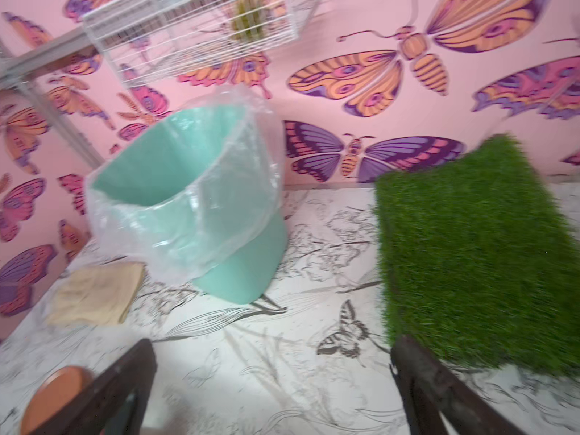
- Is point <114, 261> nearer the camera than the brown lid at pixel <56, 395> is?
- Nope.
- Is point <298, 127> more distant from the camera than 32 cm?
- Yep.
- Check: point <125, 176> nearer than 45 cm to camera?
- Yep.
- So how far is the brown lid at pixel <56, 395> from point <125, 176>?
- ~28 cm.
- Give the 3D distance separating point <298, 127> and point <87, 223>.
- ~74 cm.
- Which is further into the scene, point <87, 223> or point <150, 363>?
- Point <87, 223>.
- quick q: point <444, 120> under 20 cm from the cam?
- Nope.
- Estimate the camera's range to point <530, 293>.
- ~32 cm.
